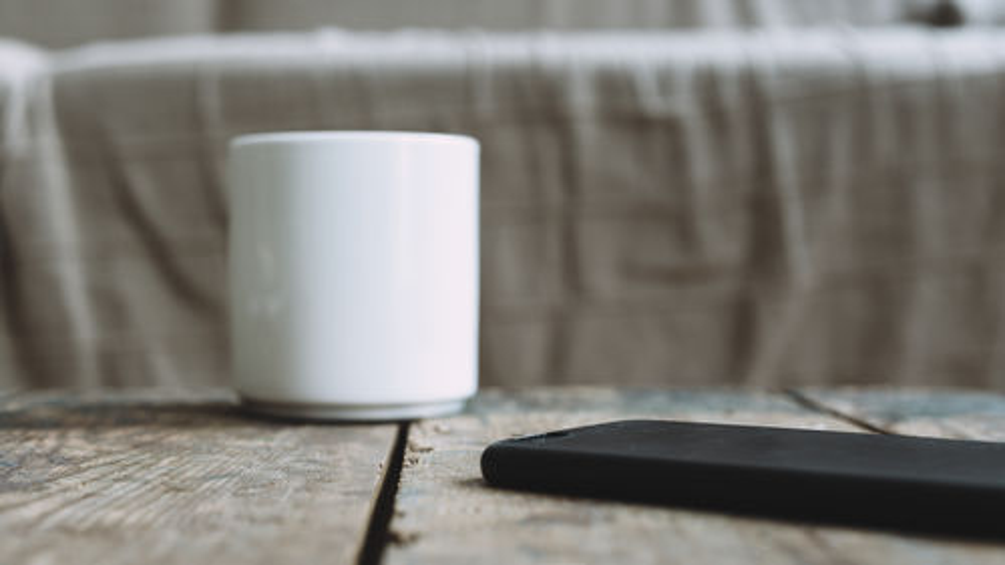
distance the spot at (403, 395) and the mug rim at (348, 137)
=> around 8.6cm
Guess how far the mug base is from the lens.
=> around 58.8cm
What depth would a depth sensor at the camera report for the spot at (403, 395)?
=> around 58.8cm
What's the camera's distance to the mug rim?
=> around 58.3cm
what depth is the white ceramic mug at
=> around 58.6cm
